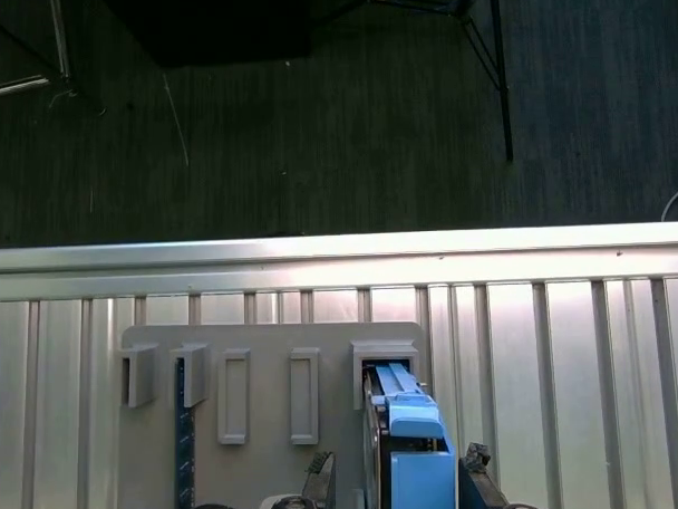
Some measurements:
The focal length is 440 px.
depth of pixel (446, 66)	1112 millimetres.
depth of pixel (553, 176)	1081 millimetres.
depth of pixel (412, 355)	261 millimetres.
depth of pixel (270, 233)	1101 millimetres.
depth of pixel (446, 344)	298 millimetres.
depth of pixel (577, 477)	290 millimetres.
